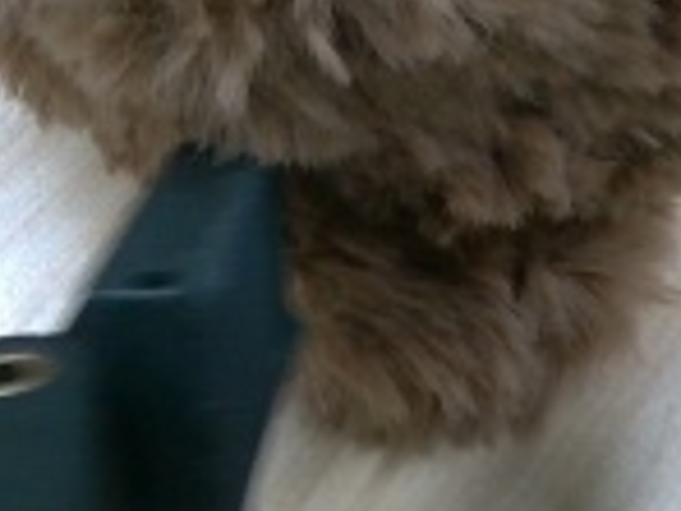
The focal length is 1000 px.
depth at the spot at (328, 444)	129 mm
the spot at (559, 48) depth (from camera)	84 mm
sensor-to-spot at (310, 85) distance	87 mm
camera range to the spot at (246, 430)	85 mm
lens-to-spot at (94, 89) distance	95 mm
the spot at (526, 269) camera range	106 mm
camera depth of the spot at (536, 158)	92 mm
